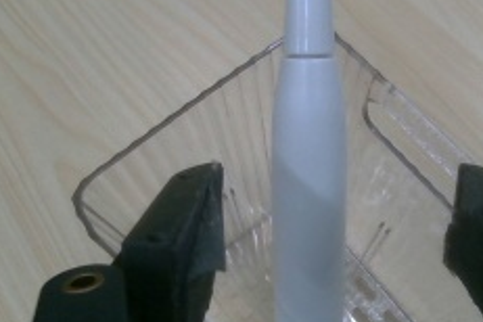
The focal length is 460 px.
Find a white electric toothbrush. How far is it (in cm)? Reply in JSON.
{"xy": [308, 174], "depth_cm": 11.9}
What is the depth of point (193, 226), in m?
0.077
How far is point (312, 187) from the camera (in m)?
0.120
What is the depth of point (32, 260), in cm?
22.1
